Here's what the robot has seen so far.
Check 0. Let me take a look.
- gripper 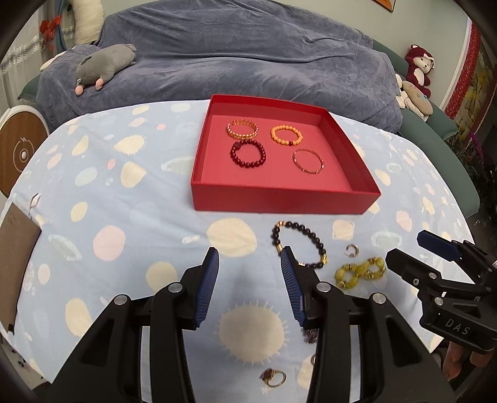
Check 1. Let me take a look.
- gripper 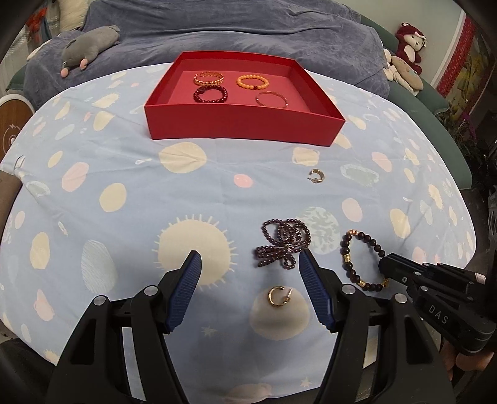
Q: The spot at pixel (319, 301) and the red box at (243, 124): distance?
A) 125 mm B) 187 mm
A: B) 187 mm
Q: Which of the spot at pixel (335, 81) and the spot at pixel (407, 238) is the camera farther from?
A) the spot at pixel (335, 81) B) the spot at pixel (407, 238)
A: A) the spot at pixel (335, 81)
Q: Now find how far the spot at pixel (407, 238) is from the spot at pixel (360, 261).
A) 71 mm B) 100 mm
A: B) 100 mm
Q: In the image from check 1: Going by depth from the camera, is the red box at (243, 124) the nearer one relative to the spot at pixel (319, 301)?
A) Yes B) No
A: B) No
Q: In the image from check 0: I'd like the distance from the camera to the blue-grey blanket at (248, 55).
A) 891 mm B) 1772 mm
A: A) 891 mm
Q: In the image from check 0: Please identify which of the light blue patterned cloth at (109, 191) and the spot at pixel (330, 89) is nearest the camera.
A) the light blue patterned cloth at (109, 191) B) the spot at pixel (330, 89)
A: A) the light blue patterned cloth at (109, 191)
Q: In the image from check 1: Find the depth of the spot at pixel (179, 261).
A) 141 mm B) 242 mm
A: A) 141 mm
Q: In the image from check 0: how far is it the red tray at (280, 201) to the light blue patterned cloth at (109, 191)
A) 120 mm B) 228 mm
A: B) 228 mm
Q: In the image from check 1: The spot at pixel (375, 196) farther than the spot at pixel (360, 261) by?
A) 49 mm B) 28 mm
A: A) 49 mm
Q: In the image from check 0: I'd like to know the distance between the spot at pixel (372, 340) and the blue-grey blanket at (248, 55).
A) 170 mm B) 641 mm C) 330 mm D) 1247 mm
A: D) 1247 mm
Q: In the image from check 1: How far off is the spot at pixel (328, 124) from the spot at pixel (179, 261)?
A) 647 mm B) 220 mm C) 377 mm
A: B) 220 mm
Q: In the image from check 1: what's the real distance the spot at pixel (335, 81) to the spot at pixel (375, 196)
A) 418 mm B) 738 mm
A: A) 418 mm
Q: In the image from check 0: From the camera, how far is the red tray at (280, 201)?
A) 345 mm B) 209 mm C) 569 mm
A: B) 209 mm
